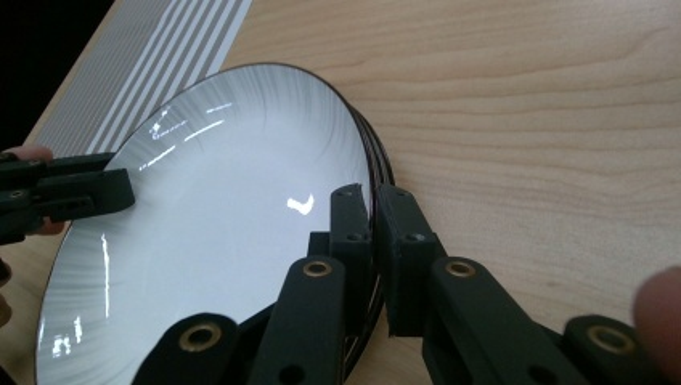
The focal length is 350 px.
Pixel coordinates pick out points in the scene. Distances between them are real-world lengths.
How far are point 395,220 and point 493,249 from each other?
0.245ft

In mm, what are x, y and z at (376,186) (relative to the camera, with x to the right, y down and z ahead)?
(11, -2, 101)

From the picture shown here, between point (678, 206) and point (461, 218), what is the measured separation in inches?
2.72

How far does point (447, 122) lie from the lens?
16.8 cm

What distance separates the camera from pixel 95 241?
0.195 meters

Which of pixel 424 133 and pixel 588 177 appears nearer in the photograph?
pixel 588 177

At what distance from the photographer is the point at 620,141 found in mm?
131

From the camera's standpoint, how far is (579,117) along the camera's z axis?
141mm

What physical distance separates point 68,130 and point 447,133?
0.421 metres

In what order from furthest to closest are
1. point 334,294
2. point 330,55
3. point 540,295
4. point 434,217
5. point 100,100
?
point 100,100 → point 330,55 → point 434,217 → point 540,295 → point 334,294

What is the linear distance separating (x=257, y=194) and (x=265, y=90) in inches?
2.12

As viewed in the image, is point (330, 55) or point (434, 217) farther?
point (330, 55)

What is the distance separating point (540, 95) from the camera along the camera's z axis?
0.499 ft

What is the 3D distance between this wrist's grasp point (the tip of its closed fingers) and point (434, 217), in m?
0.052

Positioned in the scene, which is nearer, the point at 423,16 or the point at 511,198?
the point at 511,198

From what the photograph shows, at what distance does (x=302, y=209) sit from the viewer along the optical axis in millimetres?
167

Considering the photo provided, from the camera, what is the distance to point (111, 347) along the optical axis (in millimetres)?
175

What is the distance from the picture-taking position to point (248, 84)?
182 mm

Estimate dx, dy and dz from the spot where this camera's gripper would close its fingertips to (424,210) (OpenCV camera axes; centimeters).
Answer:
(2.9, 0.2, 4.3)

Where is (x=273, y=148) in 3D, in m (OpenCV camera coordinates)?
(-0.034, -0.023, 0.182)

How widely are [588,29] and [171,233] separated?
9.14 inches

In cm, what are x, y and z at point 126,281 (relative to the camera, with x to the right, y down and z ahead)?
(-11.8, 4.9, 19.1)

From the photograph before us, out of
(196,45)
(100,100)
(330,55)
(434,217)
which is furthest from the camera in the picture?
(100,100)

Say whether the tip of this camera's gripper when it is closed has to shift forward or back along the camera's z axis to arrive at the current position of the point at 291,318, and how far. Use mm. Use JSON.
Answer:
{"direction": "back", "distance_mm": 56}

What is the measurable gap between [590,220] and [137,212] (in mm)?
224

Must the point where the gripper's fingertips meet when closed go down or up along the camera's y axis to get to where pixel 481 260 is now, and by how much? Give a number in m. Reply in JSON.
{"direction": "down", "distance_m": 0.020}

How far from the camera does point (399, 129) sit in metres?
0.180
